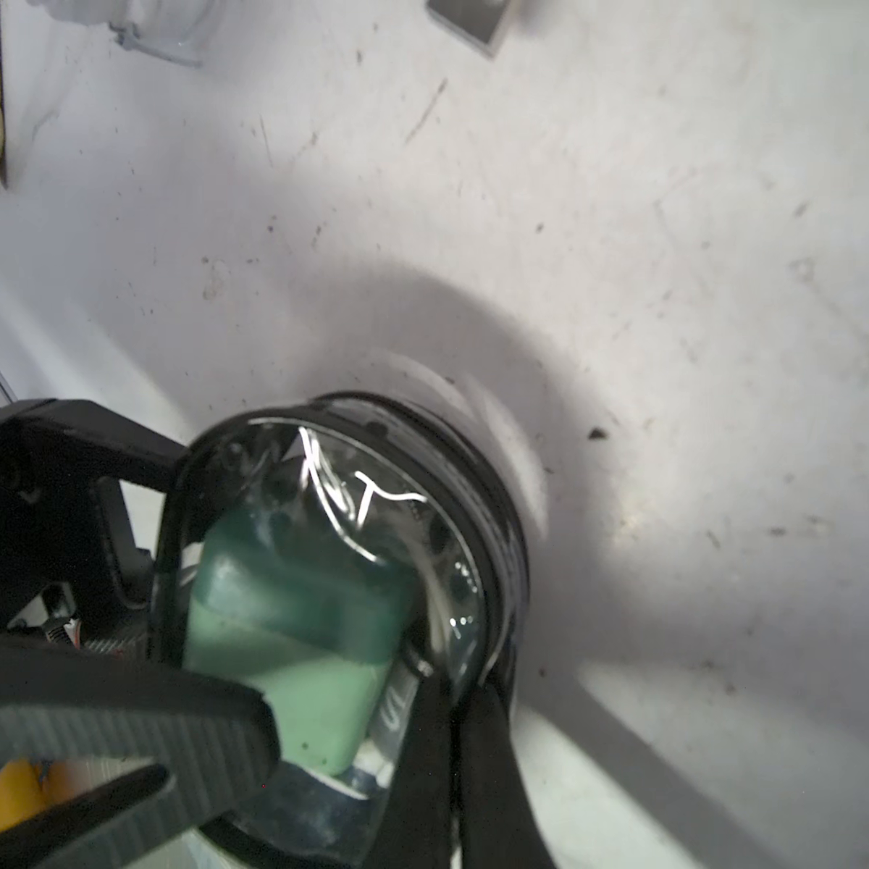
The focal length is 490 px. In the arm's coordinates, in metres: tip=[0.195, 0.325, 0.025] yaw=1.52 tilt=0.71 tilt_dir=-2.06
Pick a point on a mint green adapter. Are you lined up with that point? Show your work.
Mint green adapter: pixel (290, 626)
Where the gripper would land if it went straight down: (495, 662)
Error right in the picture: about -0.022 m
Error up in the picture: about 0.017 m
Picture right, in the arm's axes = (cos(yaw), sin(yaw)) = (cos(1.52), sin(1.52)) = (0.051, 0.999)
Picture up, in the arm's axes = (-sin(yaw), cos(yaw)) = (-0.999, 0.051)
Move = error right * picture right + error up * picture up = -0.022 * (0.051, 0.999) + 0.017 * (-0.999, 0.051) = (-0.018, -0.021) m
Target = tip + move = (0.195, 0.325) + (-0.018, -0.021) = (0.177, 0.304) m
Length of the move = sqrt((-0.018)^2 + (-0.021)^2) = 0.028 m
Lined up (within 0.02 m)? 0.028 >= 0.02, so no
